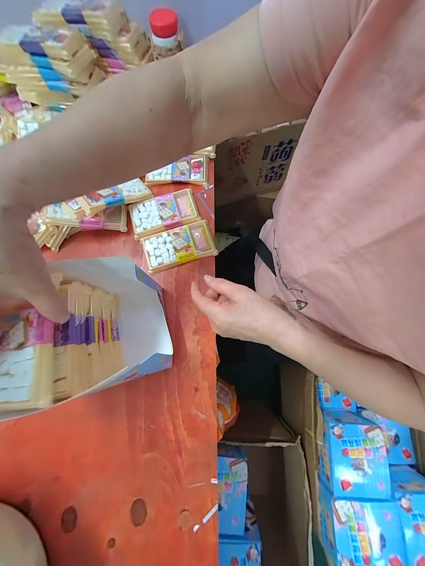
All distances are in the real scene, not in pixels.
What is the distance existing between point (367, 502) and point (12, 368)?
2.656 feet

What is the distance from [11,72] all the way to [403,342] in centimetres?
70.4

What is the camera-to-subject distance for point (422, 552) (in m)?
0.489

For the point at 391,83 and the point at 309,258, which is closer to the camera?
the point at 391,83

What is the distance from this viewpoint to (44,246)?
1.281 feet

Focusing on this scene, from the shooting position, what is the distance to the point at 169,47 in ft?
1.190

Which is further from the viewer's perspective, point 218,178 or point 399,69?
point 218,178

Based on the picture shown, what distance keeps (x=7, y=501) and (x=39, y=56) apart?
695 mm

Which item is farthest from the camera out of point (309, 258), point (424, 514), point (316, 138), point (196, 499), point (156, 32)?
point (424, 514)

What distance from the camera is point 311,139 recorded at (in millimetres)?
188

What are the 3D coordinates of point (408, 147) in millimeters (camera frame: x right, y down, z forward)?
(148, -102, 153)

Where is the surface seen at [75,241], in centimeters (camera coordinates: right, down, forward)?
(-27.9, -8.5, 41.1)

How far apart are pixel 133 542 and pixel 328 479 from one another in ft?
1.655

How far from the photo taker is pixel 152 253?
38.9cm

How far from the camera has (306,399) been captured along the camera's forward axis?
67.2 cm

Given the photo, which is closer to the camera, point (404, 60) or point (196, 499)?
point (404, 60)

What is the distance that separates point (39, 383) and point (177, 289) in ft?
0.754

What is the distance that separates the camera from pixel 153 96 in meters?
0.182

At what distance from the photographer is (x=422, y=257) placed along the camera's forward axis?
0.168m

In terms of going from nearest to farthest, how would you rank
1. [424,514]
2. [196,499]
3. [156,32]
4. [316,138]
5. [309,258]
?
1. [316,138]
2. [309,258]
3. [196,499]
4. [156,32]
5. [424,514]

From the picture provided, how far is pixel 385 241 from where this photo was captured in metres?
0.186

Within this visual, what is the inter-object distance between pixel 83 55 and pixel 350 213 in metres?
0.505

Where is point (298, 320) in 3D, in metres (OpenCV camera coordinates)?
(0.164, 0.073, 0.387)
